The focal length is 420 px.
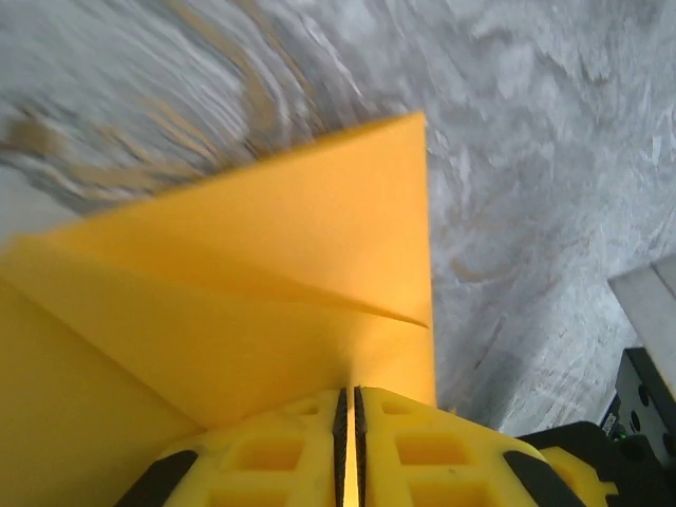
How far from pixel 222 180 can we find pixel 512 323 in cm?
13.9

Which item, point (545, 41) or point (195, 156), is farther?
point (545, 41)

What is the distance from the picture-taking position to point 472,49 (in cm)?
10.6

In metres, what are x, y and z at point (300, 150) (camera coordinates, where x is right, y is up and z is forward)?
(-0.008, 0.018, 0.074)

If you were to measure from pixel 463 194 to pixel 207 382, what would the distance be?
0.274ft

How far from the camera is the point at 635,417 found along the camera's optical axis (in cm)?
13.8

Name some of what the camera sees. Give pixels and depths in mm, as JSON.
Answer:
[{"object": "paper", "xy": [264, 264], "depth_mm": 72}]

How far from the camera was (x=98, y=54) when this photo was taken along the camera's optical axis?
5.0 centimetres

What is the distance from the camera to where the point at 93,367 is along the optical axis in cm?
5.8

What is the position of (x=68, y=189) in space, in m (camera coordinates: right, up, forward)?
(-0.034, 0.008, 0.051)

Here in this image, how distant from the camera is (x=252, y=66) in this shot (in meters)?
0.065

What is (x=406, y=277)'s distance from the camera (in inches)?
3.92

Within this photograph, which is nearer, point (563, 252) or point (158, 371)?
point (158, 371)

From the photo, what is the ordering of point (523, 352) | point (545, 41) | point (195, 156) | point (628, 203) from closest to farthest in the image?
point (195, 156) → point (545, 41) → point (523, 352) → point (628, 203)

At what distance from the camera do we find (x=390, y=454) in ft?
0.202

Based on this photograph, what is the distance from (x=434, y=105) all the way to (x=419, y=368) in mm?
69

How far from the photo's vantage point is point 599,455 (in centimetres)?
12.2

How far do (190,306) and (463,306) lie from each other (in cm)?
9.2
